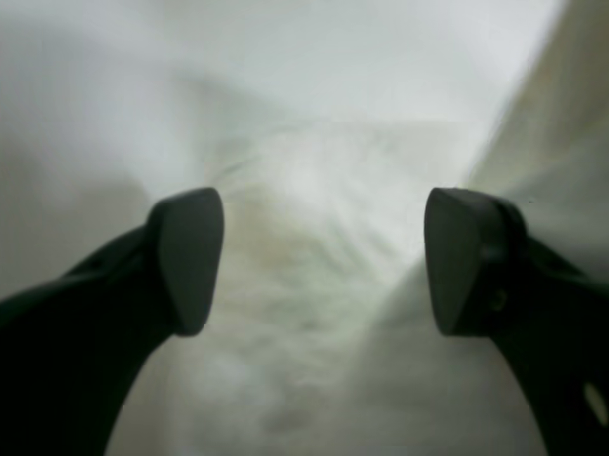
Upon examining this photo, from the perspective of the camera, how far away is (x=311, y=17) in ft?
1.04

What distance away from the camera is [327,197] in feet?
0.75

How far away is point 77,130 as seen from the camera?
22.7 cm

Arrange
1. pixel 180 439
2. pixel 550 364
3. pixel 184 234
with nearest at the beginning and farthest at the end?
1. pixel 550 364
2. pixel 184 234
3. pixel 180 439

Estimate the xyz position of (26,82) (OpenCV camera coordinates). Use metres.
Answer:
(-0.181, -0.095, 0.239)

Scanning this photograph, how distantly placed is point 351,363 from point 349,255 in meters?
0.06

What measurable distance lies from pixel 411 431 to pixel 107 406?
14.9 cm

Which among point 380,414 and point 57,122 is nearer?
point 380,414

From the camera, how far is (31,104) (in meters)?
0.23

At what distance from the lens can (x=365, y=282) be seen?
203mm

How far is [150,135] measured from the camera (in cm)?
23.3

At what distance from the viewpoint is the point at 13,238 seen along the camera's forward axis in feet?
0.62

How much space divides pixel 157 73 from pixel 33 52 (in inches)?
3.22

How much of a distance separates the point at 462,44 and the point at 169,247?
1.202 ft

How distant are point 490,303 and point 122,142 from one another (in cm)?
23.0

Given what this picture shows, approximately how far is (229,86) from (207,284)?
8.07 inches

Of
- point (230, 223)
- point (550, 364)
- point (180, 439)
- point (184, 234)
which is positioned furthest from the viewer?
point (230, 223)

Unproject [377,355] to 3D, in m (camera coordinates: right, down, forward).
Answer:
(0.040, 0.069, 0.183)

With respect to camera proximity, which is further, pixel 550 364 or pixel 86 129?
pixel 86 129

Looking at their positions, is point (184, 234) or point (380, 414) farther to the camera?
point (380, 414)

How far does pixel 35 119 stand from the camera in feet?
0.74

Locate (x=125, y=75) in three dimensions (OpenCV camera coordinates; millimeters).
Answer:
(-125, -108, 254)

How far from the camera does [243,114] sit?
0.25 metres
